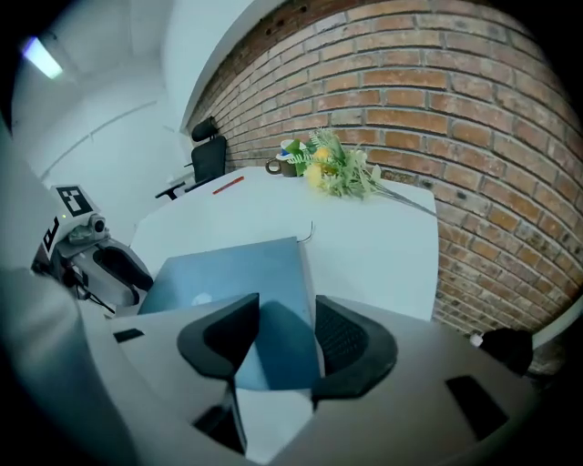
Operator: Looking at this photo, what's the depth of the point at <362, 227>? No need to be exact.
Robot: 0.18 meters
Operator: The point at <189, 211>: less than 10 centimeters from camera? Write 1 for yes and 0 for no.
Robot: 0
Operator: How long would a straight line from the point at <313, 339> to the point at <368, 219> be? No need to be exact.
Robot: 0.17 meters
